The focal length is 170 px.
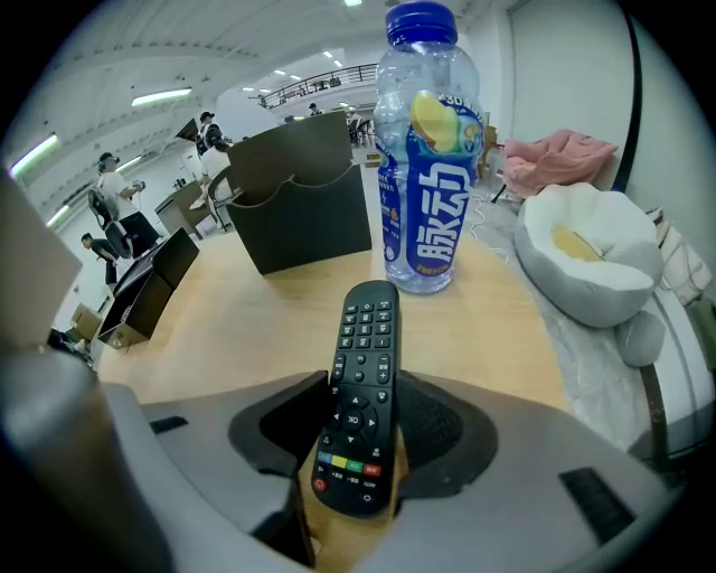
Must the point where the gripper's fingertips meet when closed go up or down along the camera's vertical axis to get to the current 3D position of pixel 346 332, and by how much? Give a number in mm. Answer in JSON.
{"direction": "up", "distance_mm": 24}

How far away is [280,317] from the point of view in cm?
16.4

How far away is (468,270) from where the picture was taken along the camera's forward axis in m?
0.167

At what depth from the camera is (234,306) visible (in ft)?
0.607

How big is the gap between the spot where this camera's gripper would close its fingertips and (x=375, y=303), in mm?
47

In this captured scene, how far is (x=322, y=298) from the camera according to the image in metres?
0.173

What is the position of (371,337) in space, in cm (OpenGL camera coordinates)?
(0.7, -3.1, -10.5)

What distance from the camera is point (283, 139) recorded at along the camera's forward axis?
154 millimetres

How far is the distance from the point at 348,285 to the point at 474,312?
0.126 meters

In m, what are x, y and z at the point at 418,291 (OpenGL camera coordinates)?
(0.053, -0.003, -0.148)

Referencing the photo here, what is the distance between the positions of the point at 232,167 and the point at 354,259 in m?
0.206

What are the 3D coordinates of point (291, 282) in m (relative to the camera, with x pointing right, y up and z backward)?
(-0.084, 0.007, -0.196)

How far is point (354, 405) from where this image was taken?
86 millimetres

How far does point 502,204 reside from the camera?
1220mm

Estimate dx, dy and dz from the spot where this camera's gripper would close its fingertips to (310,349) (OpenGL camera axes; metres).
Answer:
(-0.036, 0.001, -0.030)

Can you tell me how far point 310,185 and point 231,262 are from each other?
0.652 ft

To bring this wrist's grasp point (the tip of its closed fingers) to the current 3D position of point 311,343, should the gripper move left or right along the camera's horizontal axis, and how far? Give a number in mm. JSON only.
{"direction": "left", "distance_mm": 36}

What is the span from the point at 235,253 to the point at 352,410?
1.092 ft

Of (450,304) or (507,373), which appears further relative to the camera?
(450,304)

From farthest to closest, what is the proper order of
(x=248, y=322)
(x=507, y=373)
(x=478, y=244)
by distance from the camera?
(x=478, y=244) > (x=248, y=322) > (x=507, y=373)

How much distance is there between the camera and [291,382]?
7.9 cm

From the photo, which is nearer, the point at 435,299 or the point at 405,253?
the point at 405,253

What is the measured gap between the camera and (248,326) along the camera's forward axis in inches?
6.36

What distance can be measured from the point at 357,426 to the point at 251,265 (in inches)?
10.14

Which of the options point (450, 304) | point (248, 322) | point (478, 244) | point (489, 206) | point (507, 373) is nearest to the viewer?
point (507, 373)

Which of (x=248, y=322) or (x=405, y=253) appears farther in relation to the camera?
(x=248, y=322)

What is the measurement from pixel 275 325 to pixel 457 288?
185 mm
